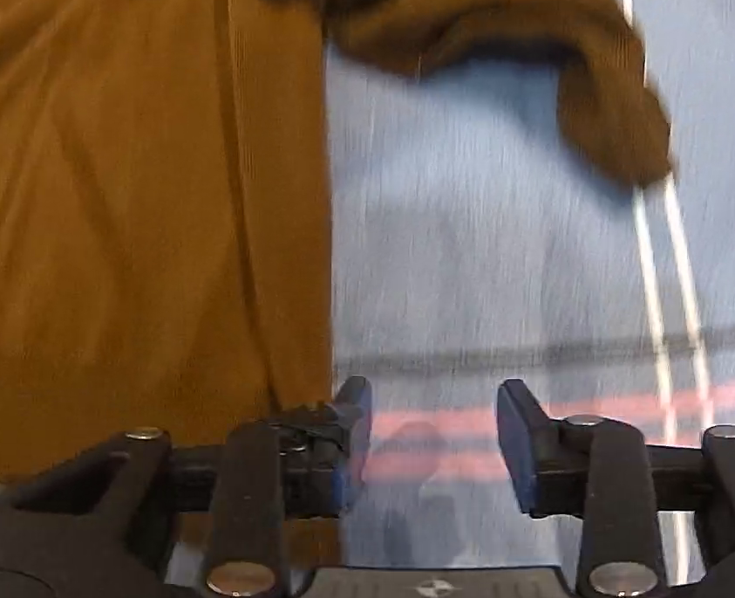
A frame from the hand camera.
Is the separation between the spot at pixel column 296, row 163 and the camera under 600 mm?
Yes.
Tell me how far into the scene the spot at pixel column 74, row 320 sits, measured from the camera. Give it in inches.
Depth: 9.8 in.
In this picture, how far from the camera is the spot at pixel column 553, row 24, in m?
I'd say 0.213 m.
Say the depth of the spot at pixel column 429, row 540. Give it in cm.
It's 19.8 cm away.
